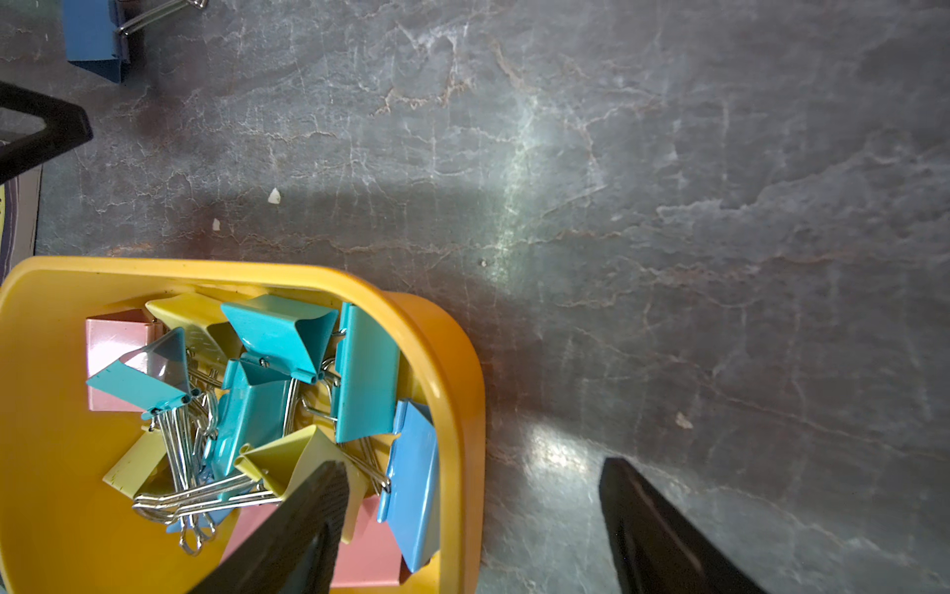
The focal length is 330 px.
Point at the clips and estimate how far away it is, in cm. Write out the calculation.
Location: (277, 334)
Edges: (227, 318), (326, 347)
Apparent span = sqrt((326 - 227)**2 + (347 - 318)**2) = 103 px
Physical span ~ 5.0 cm
Distance from the camera = focal length * physical span / apparent span = 330 * 5.0 / 103 = 16.0 cm
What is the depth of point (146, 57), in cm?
22.1
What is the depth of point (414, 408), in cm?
14.0
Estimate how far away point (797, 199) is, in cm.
11.2
